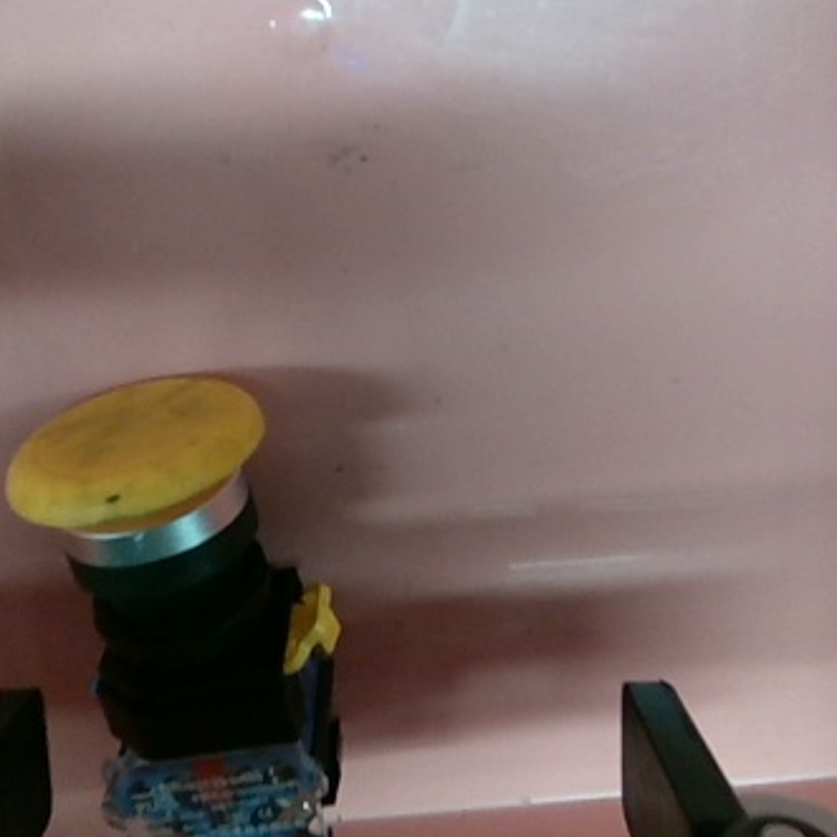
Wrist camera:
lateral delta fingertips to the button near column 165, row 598 Left 2.6 centimeters.
